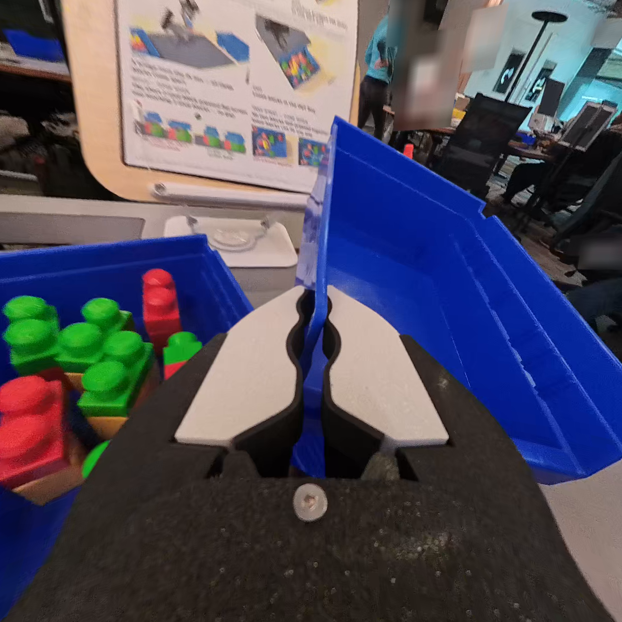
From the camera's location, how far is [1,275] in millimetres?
256

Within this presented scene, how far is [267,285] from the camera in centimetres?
44.6

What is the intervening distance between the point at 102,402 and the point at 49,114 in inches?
103.44

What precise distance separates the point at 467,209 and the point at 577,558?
0.357 metres

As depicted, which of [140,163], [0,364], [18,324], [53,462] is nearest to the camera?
[53,462]

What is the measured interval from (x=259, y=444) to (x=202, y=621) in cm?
3.1

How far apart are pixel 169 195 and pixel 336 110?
25.8 cm

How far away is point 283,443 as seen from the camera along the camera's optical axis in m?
0.073

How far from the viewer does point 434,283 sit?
0.350 metres

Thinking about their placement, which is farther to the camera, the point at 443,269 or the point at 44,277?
the point at 443,269

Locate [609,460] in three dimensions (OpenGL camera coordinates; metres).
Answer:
(0.179, -0.089, -0.165)

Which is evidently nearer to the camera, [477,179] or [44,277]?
[44,277]

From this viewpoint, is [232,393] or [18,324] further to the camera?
[18,324]

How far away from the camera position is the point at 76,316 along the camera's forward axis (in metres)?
0.304

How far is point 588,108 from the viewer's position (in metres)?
2.172

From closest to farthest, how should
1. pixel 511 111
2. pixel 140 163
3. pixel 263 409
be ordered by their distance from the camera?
1. pixel 263 409
2. pixel 140 163
3. pixel 511 111

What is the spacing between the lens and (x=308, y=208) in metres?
0.271

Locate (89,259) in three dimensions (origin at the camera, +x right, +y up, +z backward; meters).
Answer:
(-0.222, 0.053, -0.284)

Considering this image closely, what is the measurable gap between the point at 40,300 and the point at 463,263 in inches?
16.69

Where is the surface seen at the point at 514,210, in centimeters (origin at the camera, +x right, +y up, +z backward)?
(258.2, 127.3, -346.8)

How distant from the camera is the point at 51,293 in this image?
282 millimetres

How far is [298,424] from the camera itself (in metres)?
0.076

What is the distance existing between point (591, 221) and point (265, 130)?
218.6cm
